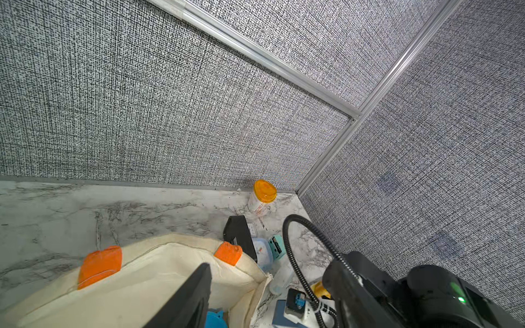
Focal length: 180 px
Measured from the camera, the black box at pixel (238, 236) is 0.492 metres away.
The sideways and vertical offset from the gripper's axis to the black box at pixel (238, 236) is 0.080 metres to the left and 0.289 metres down.
